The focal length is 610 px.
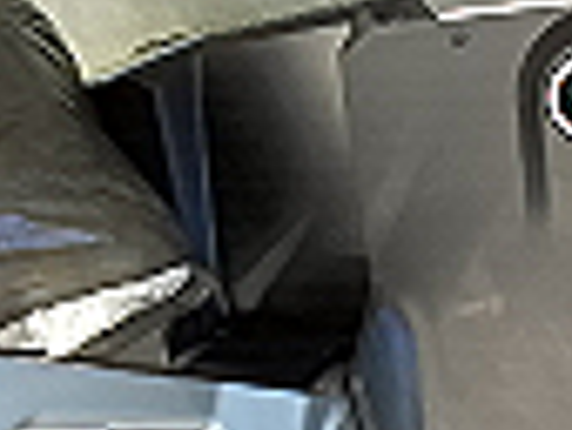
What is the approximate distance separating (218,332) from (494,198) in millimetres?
308

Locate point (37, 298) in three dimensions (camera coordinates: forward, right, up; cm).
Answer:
(43.3, -16.1, -5.5)

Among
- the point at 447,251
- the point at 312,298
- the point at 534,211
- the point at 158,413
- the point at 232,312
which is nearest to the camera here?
the point at 158,413

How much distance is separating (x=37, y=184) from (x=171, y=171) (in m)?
0.135

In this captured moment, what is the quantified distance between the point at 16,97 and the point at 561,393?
0.435 m

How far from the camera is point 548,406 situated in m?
0.385

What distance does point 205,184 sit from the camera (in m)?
0.577

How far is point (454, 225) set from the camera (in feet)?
1.291

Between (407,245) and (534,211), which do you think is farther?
(407,245)

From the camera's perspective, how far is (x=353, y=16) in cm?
46.4

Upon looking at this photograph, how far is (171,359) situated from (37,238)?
0.177 meters

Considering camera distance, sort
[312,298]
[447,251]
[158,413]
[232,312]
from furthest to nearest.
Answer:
[232,312] > [312,298] > [447,251] > [158,413]

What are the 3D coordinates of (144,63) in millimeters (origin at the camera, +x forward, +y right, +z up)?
(580, -127, 139)

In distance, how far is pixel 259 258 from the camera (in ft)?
1.848

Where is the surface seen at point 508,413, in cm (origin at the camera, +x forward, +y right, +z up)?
(40.3, 15.2, -13.7)

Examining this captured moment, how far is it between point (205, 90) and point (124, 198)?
146 millimetres

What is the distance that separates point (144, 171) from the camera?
1.915ft

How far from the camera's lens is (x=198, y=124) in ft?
1.873

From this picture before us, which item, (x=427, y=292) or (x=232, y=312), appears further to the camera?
(x=232, y=312)

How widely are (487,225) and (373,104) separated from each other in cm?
11.2

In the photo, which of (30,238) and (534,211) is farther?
(30,238)

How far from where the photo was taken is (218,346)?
55.2 cm

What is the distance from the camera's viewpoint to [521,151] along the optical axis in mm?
352
